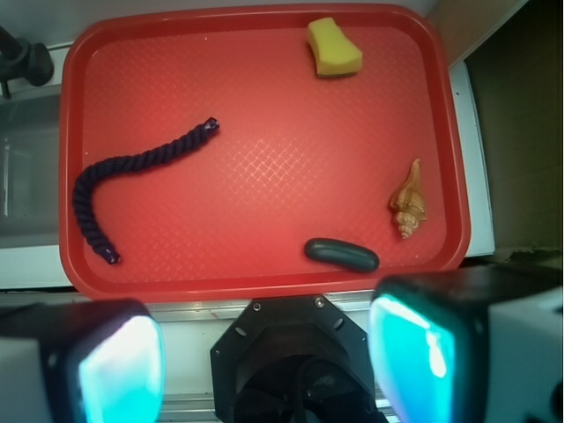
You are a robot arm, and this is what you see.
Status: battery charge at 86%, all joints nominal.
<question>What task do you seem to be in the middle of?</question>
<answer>Probably picking objects from a tray</answer>
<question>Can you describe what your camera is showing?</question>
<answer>I see a red tray holding a dark twisted rope, a yellow sponge-like block, an orange-brown spiral seashell and a dark rounded oblong object, with my gripper at the bottom of the view.</answer>
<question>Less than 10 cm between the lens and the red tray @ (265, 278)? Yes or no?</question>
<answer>No.</answer>
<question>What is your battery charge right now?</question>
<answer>86%</answer>
